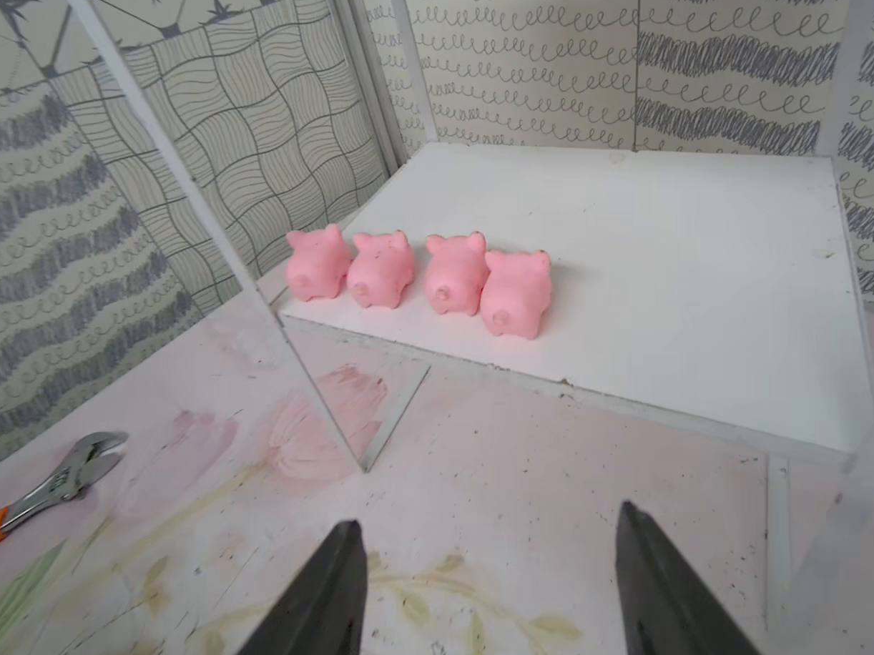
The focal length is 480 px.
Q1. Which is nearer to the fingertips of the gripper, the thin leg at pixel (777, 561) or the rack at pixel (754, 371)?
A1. The rack, it's closer.

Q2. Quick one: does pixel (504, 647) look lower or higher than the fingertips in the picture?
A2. In the picture, pixel (504, 647) appears lower than the fingertips.

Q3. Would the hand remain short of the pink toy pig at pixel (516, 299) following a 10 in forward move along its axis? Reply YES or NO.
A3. NO

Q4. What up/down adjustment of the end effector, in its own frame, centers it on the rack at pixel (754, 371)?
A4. It's 1.3 in down in the gripper's frame.

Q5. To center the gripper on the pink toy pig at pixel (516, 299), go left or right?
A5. My answer: right.

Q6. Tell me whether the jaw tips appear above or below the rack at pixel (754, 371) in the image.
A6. In the image, the jaw tips are below the rack at pixel (754, 371).

